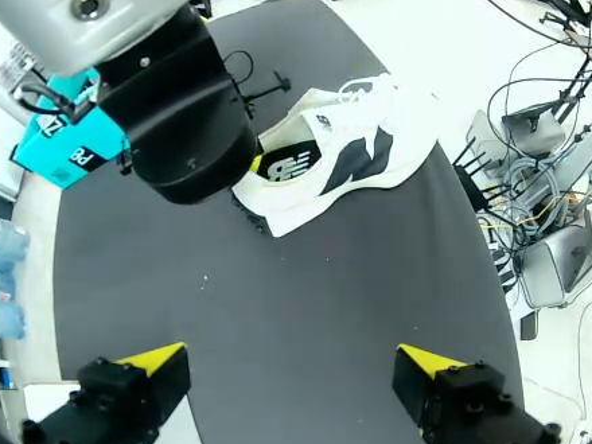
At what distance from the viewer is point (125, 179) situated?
43.4cm

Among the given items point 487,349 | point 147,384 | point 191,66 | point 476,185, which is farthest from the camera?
point 476,185

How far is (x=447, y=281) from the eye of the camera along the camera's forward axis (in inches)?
11.35

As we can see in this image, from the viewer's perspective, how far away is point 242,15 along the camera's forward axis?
0.581 metres

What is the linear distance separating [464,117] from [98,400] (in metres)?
1.591

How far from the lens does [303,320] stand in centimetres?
30.1

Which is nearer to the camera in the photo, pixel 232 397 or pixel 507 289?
pixel 232 397

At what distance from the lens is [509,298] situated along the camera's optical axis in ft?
2.506

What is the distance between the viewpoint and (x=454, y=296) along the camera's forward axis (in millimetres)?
281

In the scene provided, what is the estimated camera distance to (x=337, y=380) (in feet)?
0.890

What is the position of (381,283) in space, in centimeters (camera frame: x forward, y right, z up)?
(30.2, 9.6, -6.7)

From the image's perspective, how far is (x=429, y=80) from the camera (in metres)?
1.329

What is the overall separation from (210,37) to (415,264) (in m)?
0.294

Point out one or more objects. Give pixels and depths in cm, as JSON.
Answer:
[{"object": "shoe", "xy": [335, 164], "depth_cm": 27.7}]

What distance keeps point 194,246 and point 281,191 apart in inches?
6.09

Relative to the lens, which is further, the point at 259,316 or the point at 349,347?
the point at 259,316

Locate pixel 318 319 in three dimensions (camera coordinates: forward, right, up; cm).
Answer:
(29.9, 2.5, -10.7)

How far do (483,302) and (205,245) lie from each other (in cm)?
35.6
